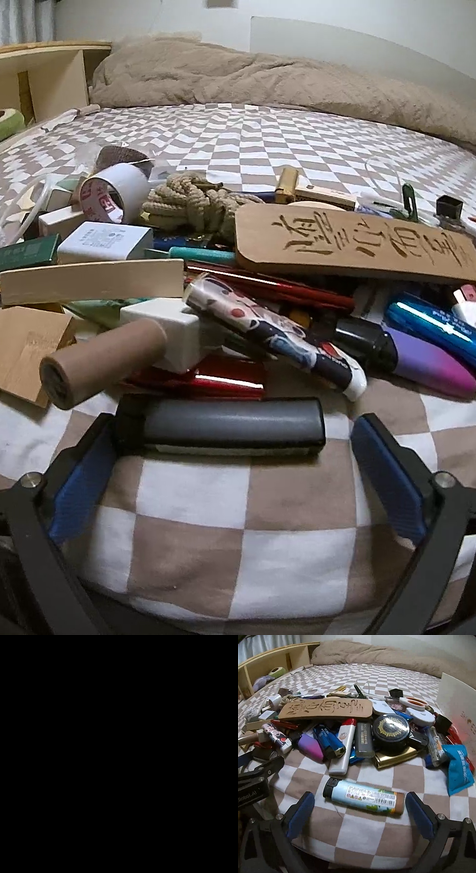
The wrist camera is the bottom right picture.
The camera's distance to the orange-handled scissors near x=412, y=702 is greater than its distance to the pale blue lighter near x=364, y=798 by 3.9 inches.
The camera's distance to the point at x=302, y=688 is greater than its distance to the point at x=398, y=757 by 9.6 inches.
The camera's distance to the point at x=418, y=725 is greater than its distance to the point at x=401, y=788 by 2.6 inches.
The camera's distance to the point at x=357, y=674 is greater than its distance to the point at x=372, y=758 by 13.0 inches.
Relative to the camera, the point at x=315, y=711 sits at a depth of 6.3 inches.
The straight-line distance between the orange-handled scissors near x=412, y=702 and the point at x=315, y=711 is 7.3 inches.
